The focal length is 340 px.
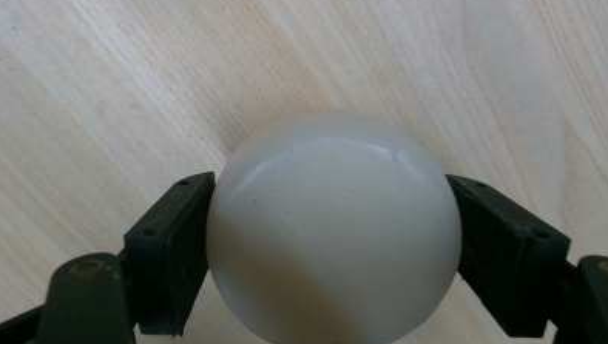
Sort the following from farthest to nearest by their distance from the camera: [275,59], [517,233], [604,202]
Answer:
1. [604,202]
2. [275,59]
3. [517,233]

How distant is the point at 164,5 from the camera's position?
0.382ft

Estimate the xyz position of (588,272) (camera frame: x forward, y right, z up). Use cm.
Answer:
(6.0, 5.1, -1.8)

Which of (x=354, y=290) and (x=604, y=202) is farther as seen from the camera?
(x=604, y=202)

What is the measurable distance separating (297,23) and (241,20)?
0.02 metres

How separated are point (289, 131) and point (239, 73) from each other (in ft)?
0.19

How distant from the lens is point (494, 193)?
0.08m

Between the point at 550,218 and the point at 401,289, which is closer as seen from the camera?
the point at 401,289

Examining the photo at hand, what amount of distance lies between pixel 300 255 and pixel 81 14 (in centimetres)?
11.4

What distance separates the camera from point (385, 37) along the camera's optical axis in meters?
0.12

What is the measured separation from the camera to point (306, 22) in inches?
4.71

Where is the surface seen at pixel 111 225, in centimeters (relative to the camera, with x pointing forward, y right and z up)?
(14.0, -8.1, -2.3)

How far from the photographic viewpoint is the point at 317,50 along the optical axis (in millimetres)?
122

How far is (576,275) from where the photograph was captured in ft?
0.21

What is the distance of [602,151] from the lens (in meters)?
0.14

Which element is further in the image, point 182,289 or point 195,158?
point 195,158

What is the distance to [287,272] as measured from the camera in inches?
3.11

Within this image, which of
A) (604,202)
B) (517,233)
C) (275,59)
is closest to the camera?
(517,233)

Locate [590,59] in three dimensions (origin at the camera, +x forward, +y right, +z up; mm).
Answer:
(127, 107, 42)

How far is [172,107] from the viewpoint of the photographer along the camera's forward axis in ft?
0.41

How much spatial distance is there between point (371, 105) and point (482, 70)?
0.04 metres

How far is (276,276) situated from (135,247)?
0.106ft

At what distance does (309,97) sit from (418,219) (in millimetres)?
68
